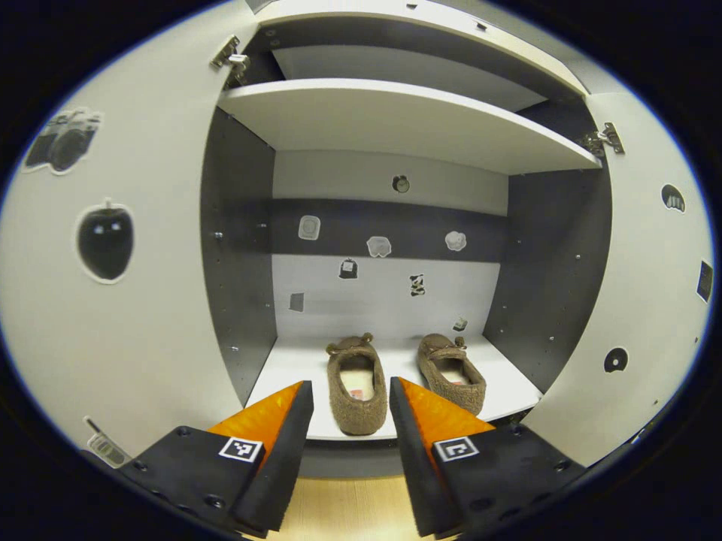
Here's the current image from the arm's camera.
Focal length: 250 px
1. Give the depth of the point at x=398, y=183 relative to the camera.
Maybe 0.447 metres.
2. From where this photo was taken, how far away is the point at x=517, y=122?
I'd estimate 0.192 metres.
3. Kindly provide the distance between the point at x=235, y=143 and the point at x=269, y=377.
The distance is about 0.430 metres.
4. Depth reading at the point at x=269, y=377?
0.372 metres.
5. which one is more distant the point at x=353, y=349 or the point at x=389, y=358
My answer is the point at x=389, y=358.
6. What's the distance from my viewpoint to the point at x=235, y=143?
About 0.238 metres.
